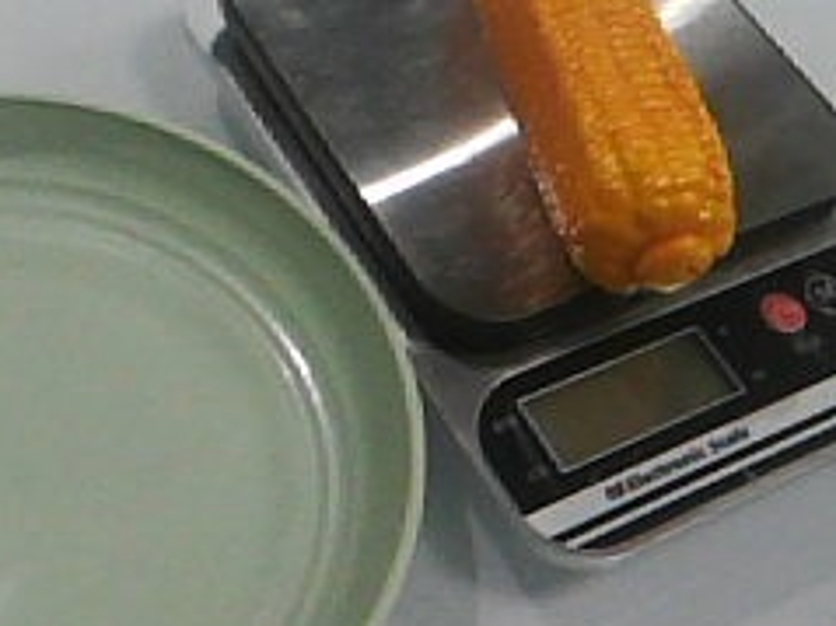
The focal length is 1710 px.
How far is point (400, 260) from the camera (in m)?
0.408
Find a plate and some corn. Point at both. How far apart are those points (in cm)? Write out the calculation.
Plate: pixel (117, 393), depth ≈ 40.6 cm
Corn: pixel (606, 103), depth ≈ 39.5 cm
Gap across the image ≈ 13.4 cm
Depth gap = 40.6 - 39.5 = 1.1 cm
Distance = √(gap across the image² + depth gap²) = √(13.4² + 1.1²) = 13.4 cm
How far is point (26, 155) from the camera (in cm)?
44.0
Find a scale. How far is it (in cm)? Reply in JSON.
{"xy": [613, 417], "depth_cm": 40.3}
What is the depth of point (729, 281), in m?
0.436
